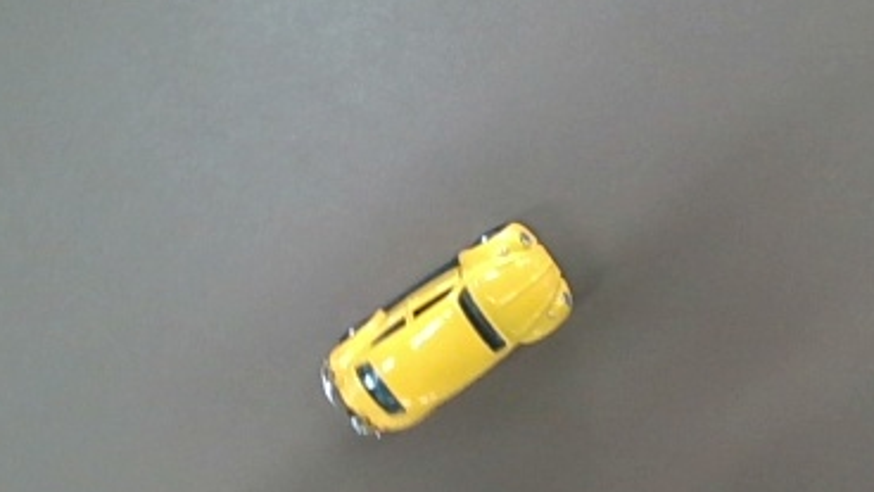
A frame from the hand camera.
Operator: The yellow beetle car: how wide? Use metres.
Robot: 0.047 m
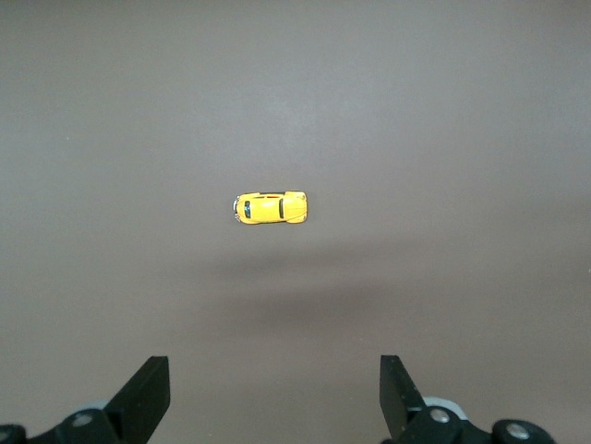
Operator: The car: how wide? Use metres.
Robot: 0.045 m
